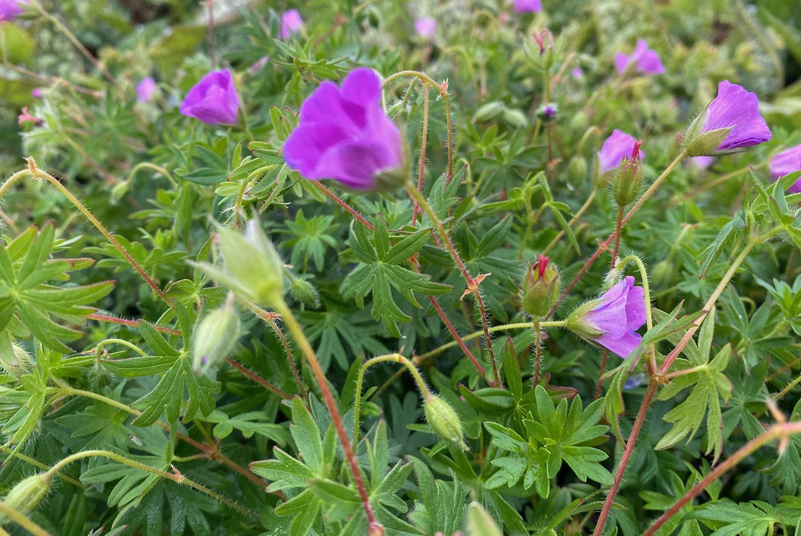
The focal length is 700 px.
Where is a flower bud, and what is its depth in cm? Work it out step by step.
Position in the image: (249, 264)
Endpoints: (221, 228), (276, 303)
Span in the image = sqrt((276 - 221)**2 + (303 - 228)**2) = 93 px
Actual span ~ 1.9 cm
Distance = focal length * actual span / span in the image = 700 * 1.9 / 93 = 14.3 cm
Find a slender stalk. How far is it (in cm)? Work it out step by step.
Position in the image: (152, 471)
Endpoints: (64, 458), (256, 516)
Span in the image = sqrt((256 - 64)**2 + (516 - 458)**2) = 201 px
Actual span ~ 5.1 cm
Distance = focal length * actual span / span in the image = 700 * 5.1 / 201 = 17.8 cm
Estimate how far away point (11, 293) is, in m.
0.169
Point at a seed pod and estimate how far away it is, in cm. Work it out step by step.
Position in the image: (443, 420)
Endpoints: (426, 395), (463, 448)
Span in the image = sqrt((463 - 426)**2 + (448 - 395)**2) = 65 px
Actual span ~ 1.5 cm
Distance = focal length * actual span / span in the image = 700 * 1.5 / 65 = 16.2 cm
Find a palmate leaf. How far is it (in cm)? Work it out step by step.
Position in the image: (387, 274)
Endpoints: (376, 218), (400, 335)
Span in the image = sqrt((400 - 376)**2 + (335 - 218)**2) = 119 px
Actual span ~ 3.3 cm
Distance = focal length * actual span / span in the image = 700 * 3.3 / 119 = 19.4 cm
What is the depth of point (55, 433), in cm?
20.2
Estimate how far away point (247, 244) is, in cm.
14.1
